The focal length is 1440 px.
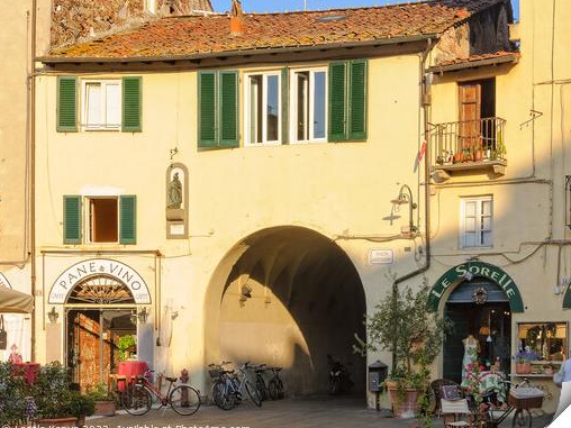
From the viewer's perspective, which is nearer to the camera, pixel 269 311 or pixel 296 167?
pixel 296 167

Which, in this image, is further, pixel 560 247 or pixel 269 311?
pixel 269 311

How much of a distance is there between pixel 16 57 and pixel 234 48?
3166mm

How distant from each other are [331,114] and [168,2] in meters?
4.73

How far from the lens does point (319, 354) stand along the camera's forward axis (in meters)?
27.8

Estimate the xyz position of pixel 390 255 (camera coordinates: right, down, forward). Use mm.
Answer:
(1499, 593, 20491)

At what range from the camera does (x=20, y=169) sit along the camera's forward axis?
20.3m

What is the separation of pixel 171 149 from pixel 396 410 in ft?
16.3

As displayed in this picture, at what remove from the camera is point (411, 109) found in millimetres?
20303

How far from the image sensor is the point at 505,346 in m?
20.1

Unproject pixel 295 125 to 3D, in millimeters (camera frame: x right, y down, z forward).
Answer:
(139, -1292, 20890)

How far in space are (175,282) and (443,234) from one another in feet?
13.1

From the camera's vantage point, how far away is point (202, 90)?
20978mm

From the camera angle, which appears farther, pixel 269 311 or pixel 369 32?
pixel 269 311

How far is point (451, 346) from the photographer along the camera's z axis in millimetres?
20605

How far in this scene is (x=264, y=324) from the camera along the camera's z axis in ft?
82.6

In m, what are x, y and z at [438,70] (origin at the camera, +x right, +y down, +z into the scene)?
(2.18, -2.05, 20.43)

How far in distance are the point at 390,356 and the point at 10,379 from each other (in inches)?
237

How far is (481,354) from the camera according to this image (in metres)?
20.3

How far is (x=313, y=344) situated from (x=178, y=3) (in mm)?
7095

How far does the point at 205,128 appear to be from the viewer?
20.8m
